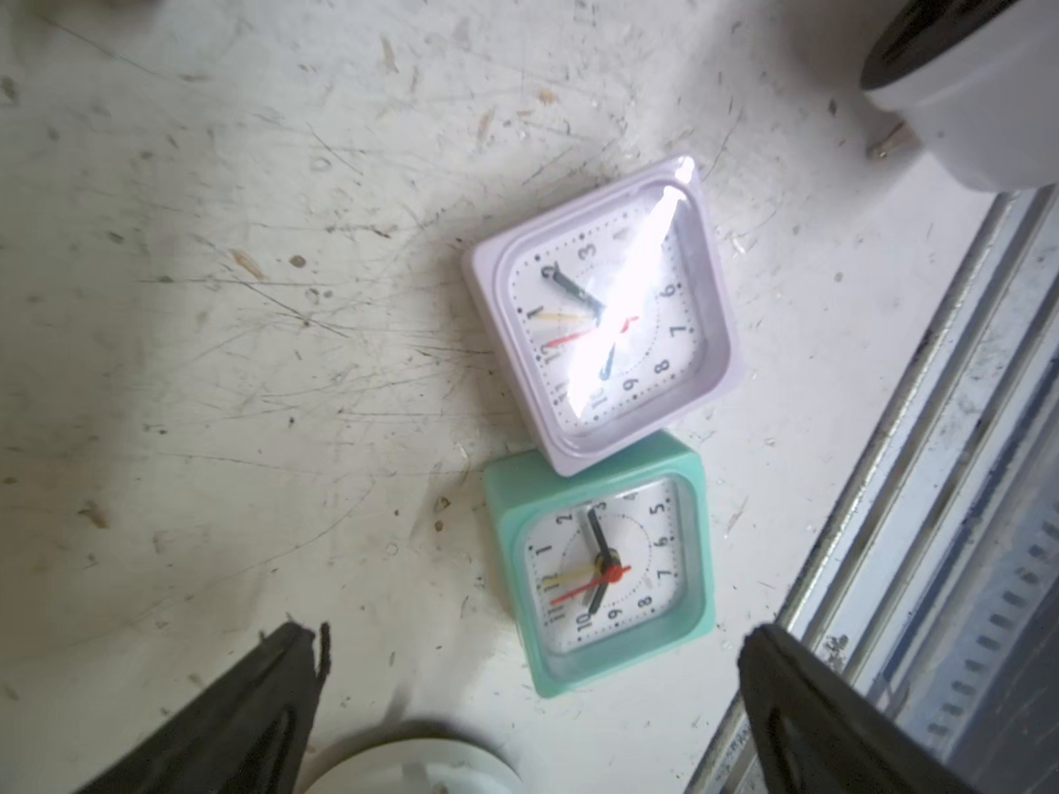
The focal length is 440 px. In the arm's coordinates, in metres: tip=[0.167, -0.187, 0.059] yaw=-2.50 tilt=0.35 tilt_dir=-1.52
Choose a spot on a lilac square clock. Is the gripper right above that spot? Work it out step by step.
Lilac square clock: pixel (597, 288)
Spot straight below the gripper: (513, 580)
Gap right in the image ≈ 0.024 m
Gap up in the image ≈ 0.072 m
Image right, in the arm's axes = (cos(yaw), sin(yaw)) = (cos(-2.50), sin(-2.50)) = (-0.801, -0.598)
Image up, in the arm's axes = (-sin(yaw), cos(yaw)) = (0.598, -0.801)
Move = gap right × image right + gap up × image up = 0.024 × (-0.801, -0.598) + 0.072 × (0.598, -0.801) = (0.024, -0.072) m
Goal = tip + move = (0.167, -0.187) + (0.024, -0.072) = (0.191, -0.259) m
Length of the move = √(0.024² + (-0.072)²) = 0.076 m
Lined up (within 0.02 m)? 0.076 ≥ 0.02, so no
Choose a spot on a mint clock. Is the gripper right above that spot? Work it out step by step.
Mint clock: pixel (601, 538)
Spot straight below the gripper: (513, 580)
Gap right in the image ≈ 0.028 m
Gap up in the image ≈ 0.004 m
Image right, in the arm's axes = (cos(yaw), sin(yaw)) = (cos(-2.50), sin(-2.50)) = (-0.801, -0.598)
Image up, in the arm's axes = (-sin(yaw), cos(yaw)) = (0.598, -0.801)
Move = gap right × image right + gap up × image up = 0.028 × (-0.801, -0.598) + 0.004 × (0.598, -0.801) = (-0.020, -0.020) m
Goal = tip + move = (0.167, -0.187) + (-0.020, -0.020) = (0.147, -0.207) m
Length of the move = √((-0.020)² + (-0.020)²) = 0.028 m
Lined up (within 0.02 m)? 0.028 ≥ 0.02, so no
